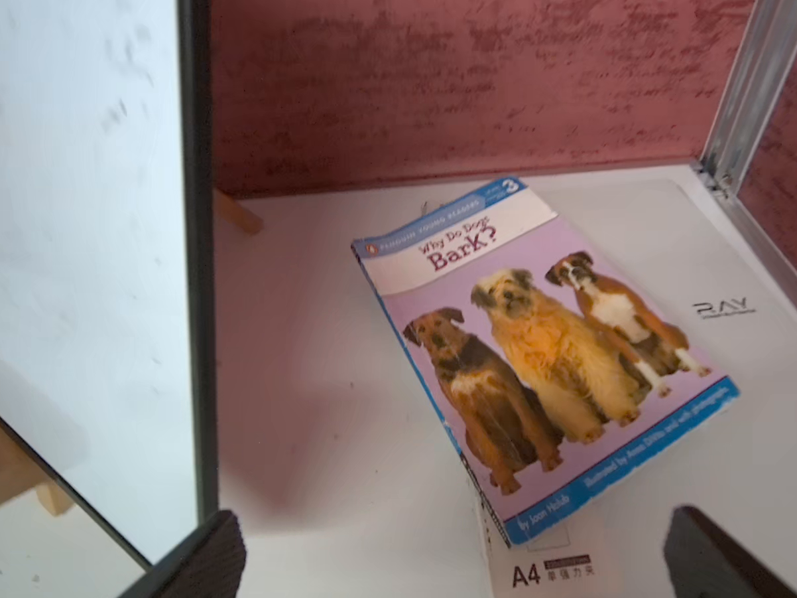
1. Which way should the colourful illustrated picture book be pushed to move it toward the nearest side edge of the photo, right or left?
Right
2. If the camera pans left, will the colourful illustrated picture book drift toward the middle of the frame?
No
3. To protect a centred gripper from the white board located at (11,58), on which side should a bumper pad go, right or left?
Left
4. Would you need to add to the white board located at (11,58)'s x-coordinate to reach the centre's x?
Yes
